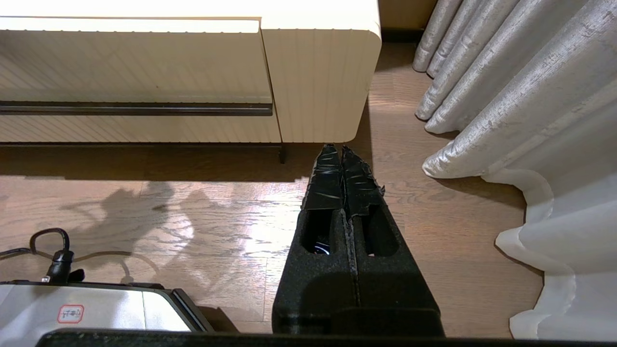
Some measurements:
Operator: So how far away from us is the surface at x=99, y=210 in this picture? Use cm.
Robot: 66.8 centimeters, roughly.
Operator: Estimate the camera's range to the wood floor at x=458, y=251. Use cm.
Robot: That's 59.0 centimeters.
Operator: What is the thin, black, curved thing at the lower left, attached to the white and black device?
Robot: It is a black cable.
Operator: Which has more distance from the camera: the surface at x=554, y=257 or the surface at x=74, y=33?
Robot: Probably the surface at x=554, y=257.
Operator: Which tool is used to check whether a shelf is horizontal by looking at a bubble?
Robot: A spirit level
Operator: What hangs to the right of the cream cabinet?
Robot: Curtains
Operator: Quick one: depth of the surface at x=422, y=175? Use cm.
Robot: Somewhere near 65.4 centimeters.
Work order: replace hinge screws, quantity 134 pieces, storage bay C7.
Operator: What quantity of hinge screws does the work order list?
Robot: The work order lists 134 pieces.
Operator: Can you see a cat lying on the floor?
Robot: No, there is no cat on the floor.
